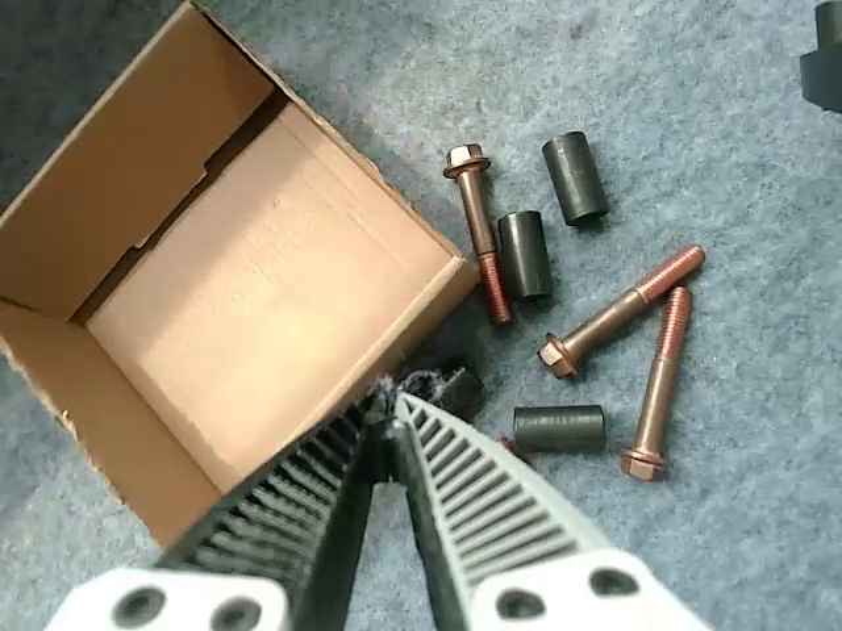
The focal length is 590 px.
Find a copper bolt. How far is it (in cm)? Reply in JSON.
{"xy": [641, 460], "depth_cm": 22.3}
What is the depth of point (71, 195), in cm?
25.0
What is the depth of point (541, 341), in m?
0.248
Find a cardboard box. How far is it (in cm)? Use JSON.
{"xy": [215, 270], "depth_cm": 27.8}
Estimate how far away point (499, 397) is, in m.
0.250
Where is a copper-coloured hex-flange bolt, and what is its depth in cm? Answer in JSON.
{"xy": [562, 354], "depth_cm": 23.1}
